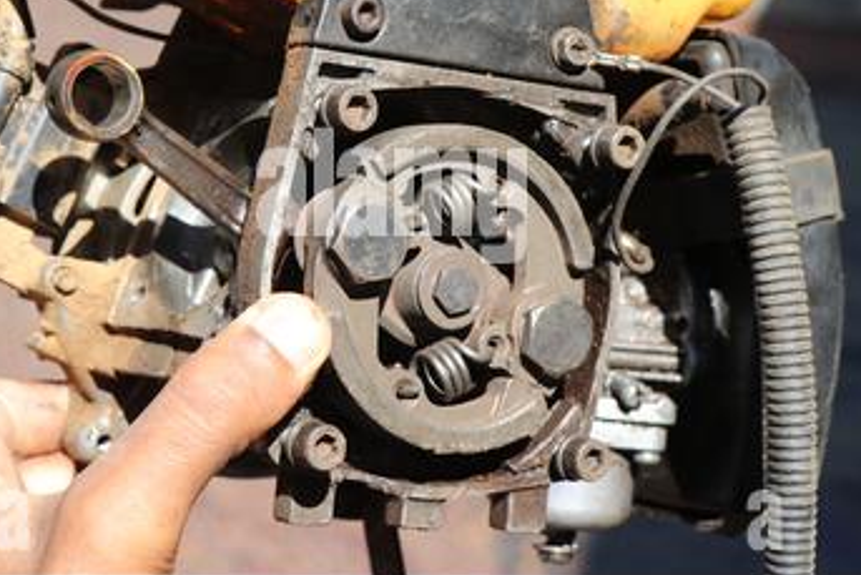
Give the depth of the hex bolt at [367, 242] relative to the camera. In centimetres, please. 53.1 cm
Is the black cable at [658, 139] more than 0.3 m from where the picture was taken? Yep
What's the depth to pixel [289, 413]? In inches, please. 21.6 in
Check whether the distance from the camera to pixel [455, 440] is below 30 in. Yep
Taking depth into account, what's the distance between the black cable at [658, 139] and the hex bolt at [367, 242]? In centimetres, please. 9.5 cm
